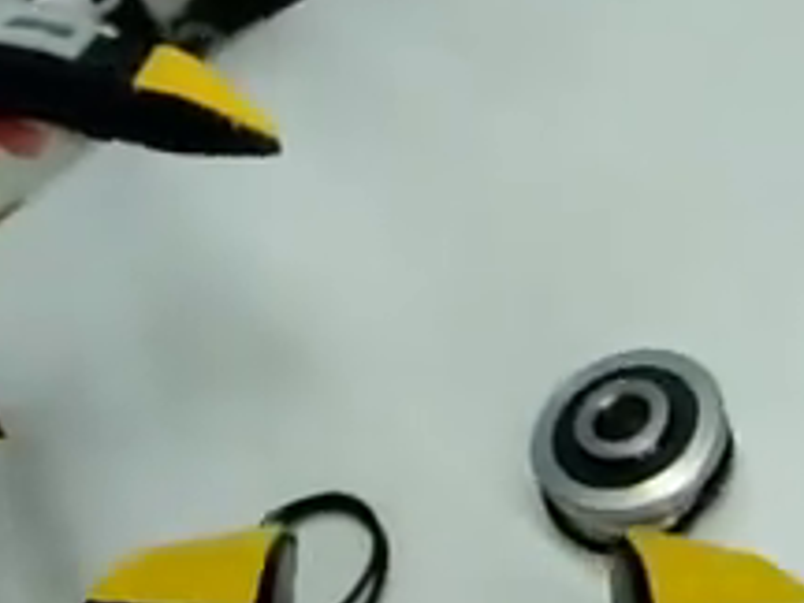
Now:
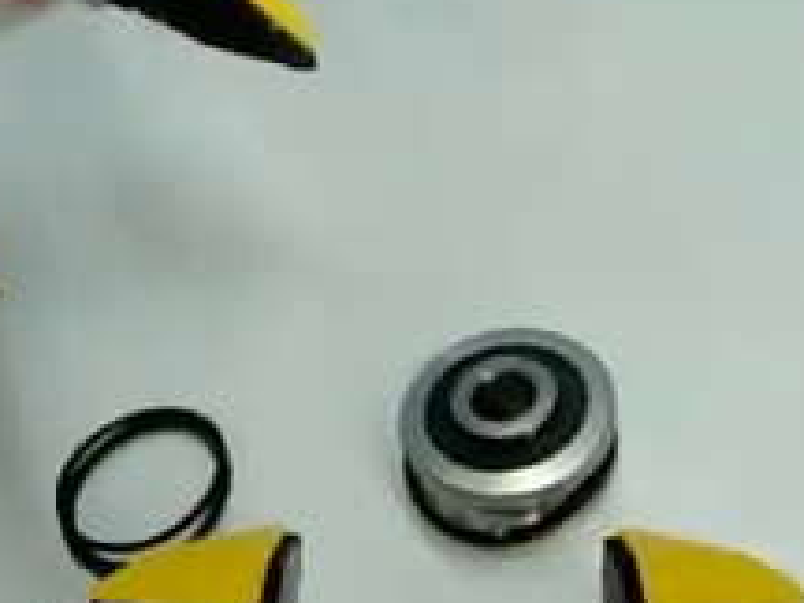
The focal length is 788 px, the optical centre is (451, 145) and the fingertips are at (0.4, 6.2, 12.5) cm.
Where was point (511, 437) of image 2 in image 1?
[635, 454]
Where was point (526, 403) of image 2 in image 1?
[643, 420]
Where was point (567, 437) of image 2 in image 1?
[685, 443]
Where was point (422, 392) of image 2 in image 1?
[547, 428]
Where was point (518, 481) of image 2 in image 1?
[648, 491]
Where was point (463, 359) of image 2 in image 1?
[579, 391]
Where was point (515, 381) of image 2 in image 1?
[631, 402]
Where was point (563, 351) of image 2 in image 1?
[668, 366]
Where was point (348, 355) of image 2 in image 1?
[460, 410]
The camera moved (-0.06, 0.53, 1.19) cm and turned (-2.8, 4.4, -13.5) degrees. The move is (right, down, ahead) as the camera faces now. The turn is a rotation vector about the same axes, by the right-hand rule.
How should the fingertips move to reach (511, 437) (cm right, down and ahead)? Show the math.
Match in image 1: (635, 454)
Lens distortion: too large to triangulate
Depth ≈ 13.4 cm
Right of the camera ≈ 1.1 cm
Down from the camera ≈ 5.2 cm
From the fingertips = (right, down, depth) − fingertips = (1.1, 5.2, 13.4) − (0.4, 6.2, 12.5) = (0.7, -1.0, 0.9) cm
Between the fingers? maybe
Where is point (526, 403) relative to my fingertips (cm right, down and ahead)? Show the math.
Match in image 1: (643, 420)
Lens distortion: too large to triangulate
Depth ≈ 14.4 cm
Right of the camera ≈ 1.4 cm
Down from the camera ≈ 4.9 cm
From the fingertips = (right, down, depth) − fingertips = (1.4, 4.9, 14.4) − (0.4, 6.2, 12.5) = (1.0, -1.3, 1.9) cm
Between the fingers? no
